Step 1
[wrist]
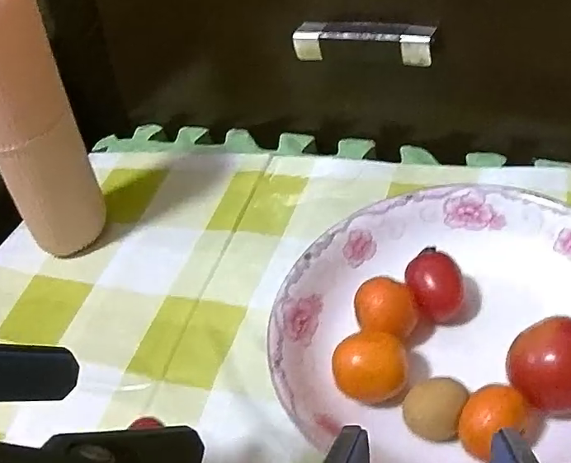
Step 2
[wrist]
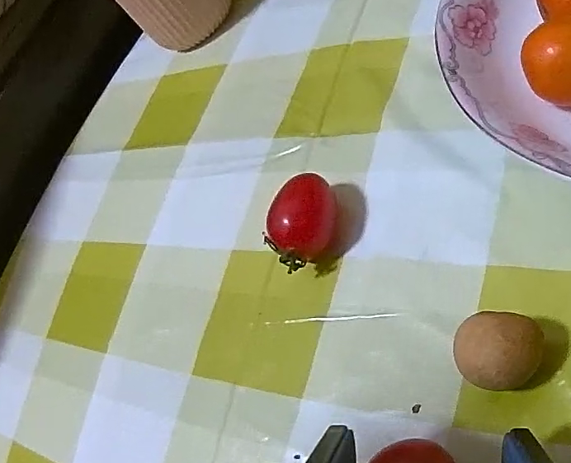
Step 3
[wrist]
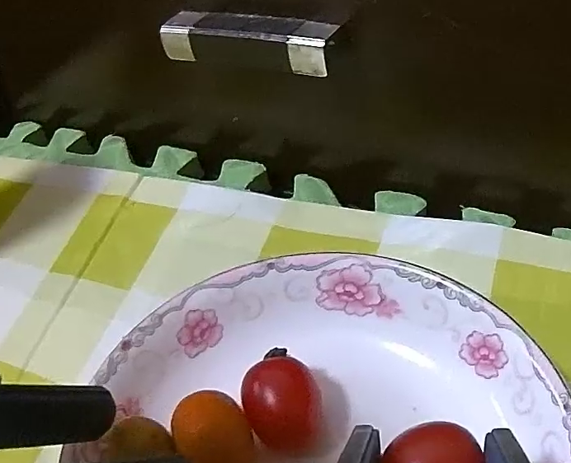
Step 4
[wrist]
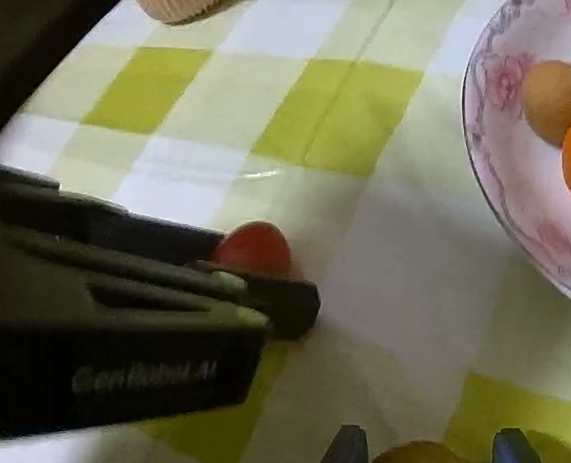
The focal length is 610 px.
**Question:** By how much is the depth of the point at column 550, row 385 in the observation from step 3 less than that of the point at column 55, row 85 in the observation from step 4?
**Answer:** 5.7 inches

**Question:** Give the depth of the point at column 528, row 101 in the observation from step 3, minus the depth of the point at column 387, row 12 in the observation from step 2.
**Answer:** -1.5 inches

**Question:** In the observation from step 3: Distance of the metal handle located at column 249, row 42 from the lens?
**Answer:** 11.0 inches

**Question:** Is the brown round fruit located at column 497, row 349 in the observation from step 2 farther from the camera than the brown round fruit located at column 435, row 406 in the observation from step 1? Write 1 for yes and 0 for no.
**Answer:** 0

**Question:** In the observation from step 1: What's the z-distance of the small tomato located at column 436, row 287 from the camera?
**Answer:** 11.3 inches

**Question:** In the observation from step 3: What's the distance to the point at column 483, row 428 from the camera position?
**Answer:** 8.3 inches

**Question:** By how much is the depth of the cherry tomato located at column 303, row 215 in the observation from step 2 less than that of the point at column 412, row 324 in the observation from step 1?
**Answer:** 2.1 inches

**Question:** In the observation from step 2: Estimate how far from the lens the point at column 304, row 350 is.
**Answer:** 8.8 inches

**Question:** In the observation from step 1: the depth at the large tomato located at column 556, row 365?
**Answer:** 8.9 inches

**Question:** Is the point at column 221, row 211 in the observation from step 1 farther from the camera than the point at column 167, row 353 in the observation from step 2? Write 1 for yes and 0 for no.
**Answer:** 1

